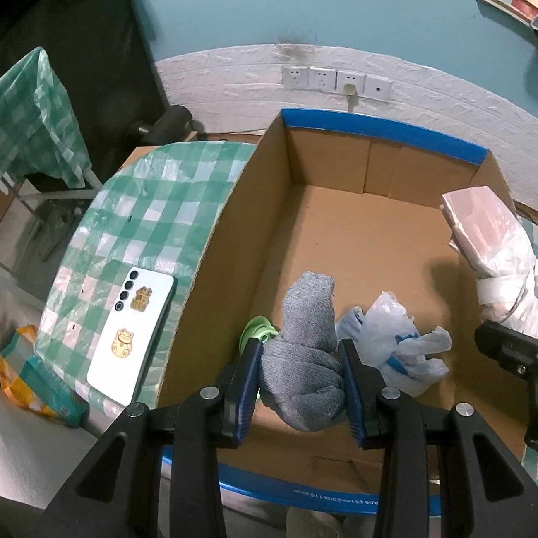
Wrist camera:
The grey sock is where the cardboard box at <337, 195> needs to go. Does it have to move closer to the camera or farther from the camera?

Closer

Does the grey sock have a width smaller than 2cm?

No

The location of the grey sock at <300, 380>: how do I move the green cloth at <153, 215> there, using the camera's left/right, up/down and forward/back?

20.5cm to the right, 12.9cm down and 21.7cm back

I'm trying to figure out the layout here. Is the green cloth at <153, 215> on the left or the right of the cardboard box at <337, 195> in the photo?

Left

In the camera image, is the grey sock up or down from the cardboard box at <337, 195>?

Down

